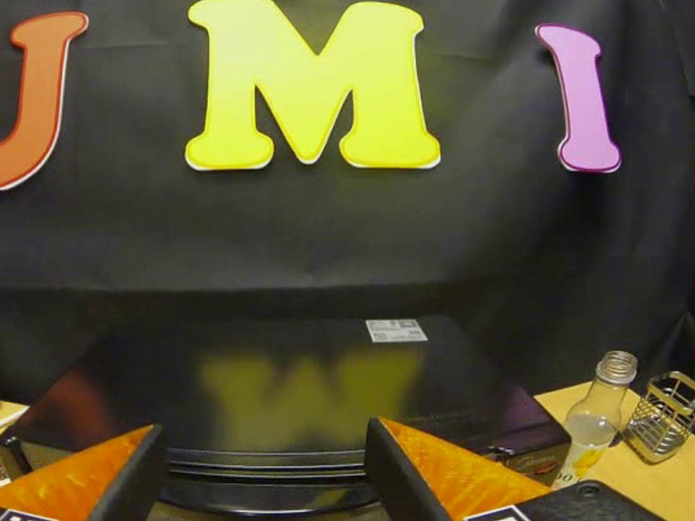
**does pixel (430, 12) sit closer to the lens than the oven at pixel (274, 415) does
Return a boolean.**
false

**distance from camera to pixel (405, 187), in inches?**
21.8 inches

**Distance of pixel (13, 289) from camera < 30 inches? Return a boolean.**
true

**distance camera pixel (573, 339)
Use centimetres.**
66.6 centimetres

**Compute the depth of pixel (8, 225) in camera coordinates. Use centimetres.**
41.3 centimetres

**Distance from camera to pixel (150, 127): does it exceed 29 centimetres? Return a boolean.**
true

